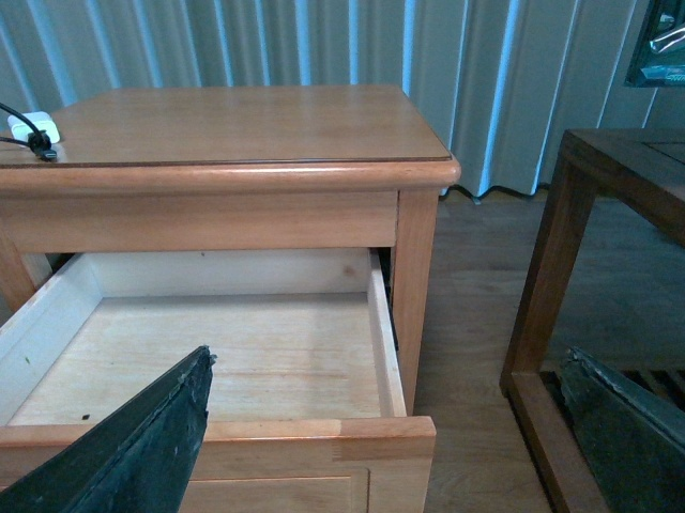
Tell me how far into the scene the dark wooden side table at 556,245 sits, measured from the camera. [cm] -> 61.9 cm
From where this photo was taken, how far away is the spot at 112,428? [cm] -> 7.2 cm
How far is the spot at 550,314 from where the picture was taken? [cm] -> 69.2 cm
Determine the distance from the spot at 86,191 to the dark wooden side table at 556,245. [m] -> 0.593 m
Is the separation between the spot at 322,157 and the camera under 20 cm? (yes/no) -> No
